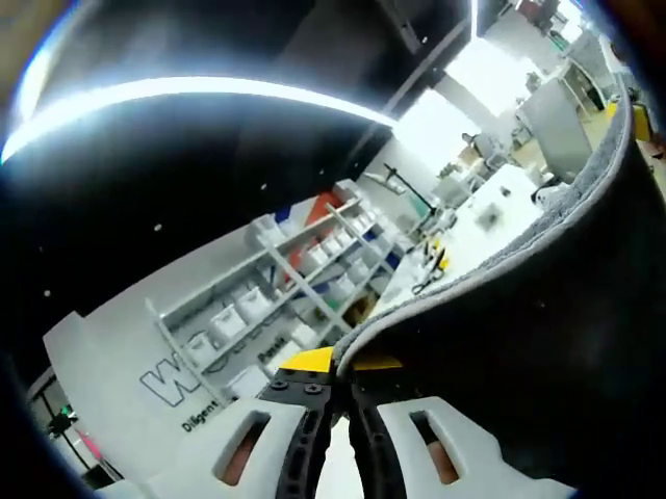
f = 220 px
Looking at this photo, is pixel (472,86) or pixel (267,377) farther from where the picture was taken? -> I think pixel (472,86).
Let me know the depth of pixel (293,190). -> It's 13.4 feet away.
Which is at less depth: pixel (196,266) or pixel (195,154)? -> Pixel (195,154), by the look of it.
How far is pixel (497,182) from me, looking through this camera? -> Close to 3.6 feet.
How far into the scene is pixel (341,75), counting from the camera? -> Close to 8.1 feet.
